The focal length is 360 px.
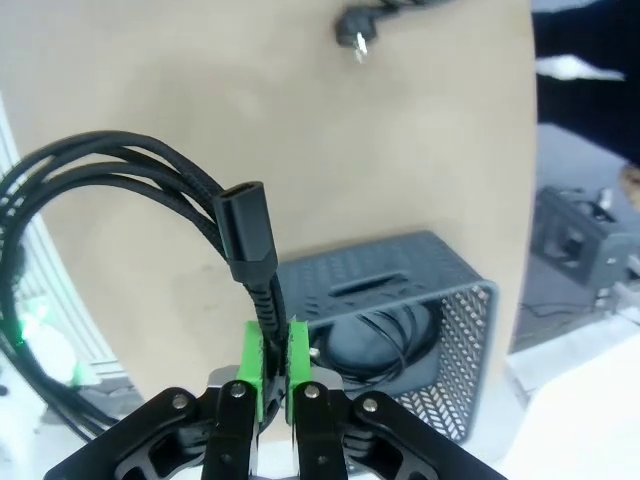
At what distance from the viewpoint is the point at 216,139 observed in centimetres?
33.4

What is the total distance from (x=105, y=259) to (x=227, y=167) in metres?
0.190

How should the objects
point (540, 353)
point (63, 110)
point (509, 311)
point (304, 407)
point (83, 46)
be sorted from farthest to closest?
1. point (540, 353)
2. point (509, 311)
3. point (63, 110)
4. point (83, 46)
5. point (304, 407)

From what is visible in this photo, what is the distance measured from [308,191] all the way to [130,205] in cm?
19.4

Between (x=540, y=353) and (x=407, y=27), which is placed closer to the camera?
(x=407, y=27)

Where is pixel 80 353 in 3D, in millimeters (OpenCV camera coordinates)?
(-491, 215, 607)

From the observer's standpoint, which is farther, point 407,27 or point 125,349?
point 125,349

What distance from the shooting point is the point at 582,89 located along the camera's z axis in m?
0.577

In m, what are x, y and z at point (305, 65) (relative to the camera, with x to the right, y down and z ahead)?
(-0.014, -0.171, 0.309)

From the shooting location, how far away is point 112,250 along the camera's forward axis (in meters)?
0.375

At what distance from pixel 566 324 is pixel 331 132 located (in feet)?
7.213

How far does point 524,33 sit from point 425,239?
10.43 inches

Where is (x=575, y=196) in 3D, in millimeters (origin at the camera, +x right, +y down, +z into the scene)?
(1146, -234, 1338)

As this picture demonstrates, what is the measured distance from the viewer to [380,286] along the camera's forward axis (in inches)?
13.30

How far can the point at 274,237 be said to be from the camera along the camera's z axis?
0.392m

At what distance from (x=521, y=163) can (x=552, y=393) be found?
583 millimetres

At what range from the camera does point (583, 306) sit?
5.892 ft

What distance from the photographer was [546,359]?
5.809ft

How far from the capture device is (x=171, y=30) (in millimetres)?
275

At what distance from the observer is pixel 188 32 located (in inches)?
10.99

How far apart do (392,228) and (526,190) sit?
0.598 ft

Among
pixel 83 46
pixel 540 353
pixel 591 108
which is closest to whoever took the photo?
pixel 83 46
